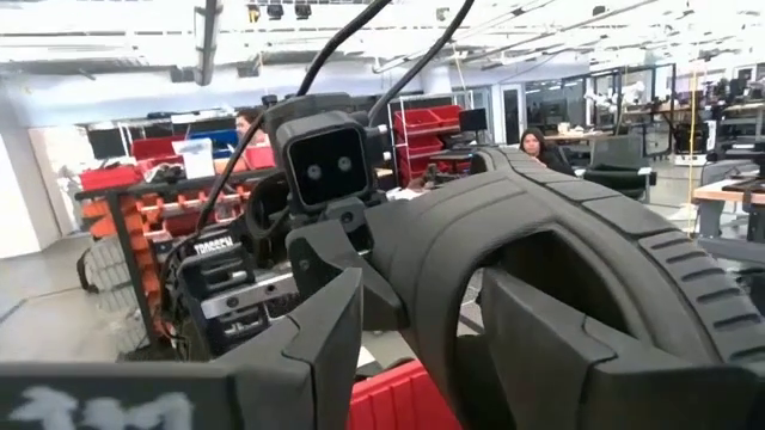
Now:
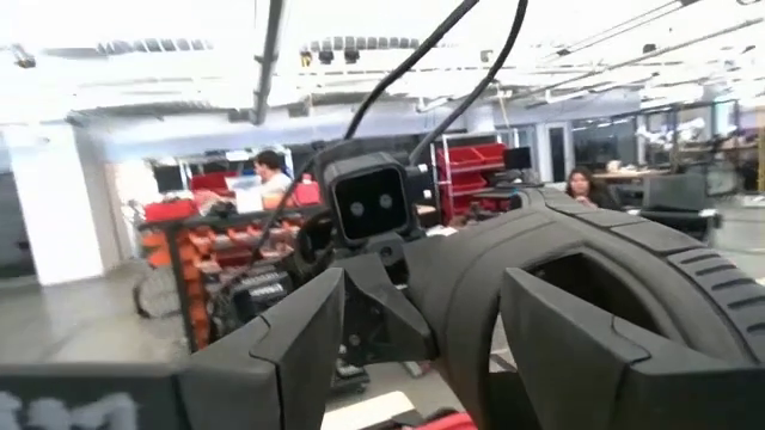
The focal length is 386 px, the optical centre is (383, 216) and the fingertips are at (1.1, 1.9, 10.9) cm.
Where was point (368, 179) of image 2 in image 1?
[325, 140]
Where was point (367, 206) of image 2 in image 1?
[325, 169]
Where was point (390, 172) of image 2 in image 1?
[348, 133]
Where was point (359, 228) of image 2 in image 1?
[317, 193]
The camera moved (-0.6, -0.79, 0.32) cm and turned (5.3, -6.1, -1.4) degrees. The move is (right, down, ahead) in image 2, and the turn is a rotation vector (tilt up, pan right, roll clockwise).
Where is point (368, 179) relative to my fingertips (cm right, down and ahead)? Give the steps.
Match in image 1: (325, 140)
Lens distortion: small
Without the rotation = (325, 140) rotated by (-5.3, 6.1, 1.4) degrees = (368, 176)
Disparity in y = 176 - 179 = -3 px, too small to triangulate
Estimated depth: about 20.8 cm
Right of the camera = (x - centre x) * depth / focal length = (368 - 383) * 20.8 / 386 = -0.8 cm
Down from the camera = (y - centre y) * depth / focal length = (179 - 216) * 20.8 / 386 = -2.0 cm
From the fingertips = (right, down, depth) - fingertips = (-0.8, -2.0, 20.8) - (1.1, 1.9, 10.9) = (-1.9, -3.9, 9.9) cm
Between the fingers? no
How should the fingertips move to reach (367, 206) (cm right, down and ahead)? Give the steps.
Match in image 1: (325, 169)
Lens distortion: small
Without the rotation = (325, 169) rotated by (-5.3, 6.1, 1.4) degrees = (368, 204)
Disparity in y = 204 - 206 = -2 px, too small to triangulate
Estimated depth: about 21.0 cm
Right of the camera = (x - centre x) * depth / focal length = (367 - 383) * 21.0 / 386 = -0.9 cm
Down from the camera = (y - centre y) * depth / focal length = (206 - 216) * 21.0 / 386 = -0.5 cm
From the fingertips = (right, down, depth) - fingertips = (-0.9, -0.5, 21.0) - (1.1, 1.9, 10.9) = (-2.0, -2.4, 10.1) cm
Between the fingers? no
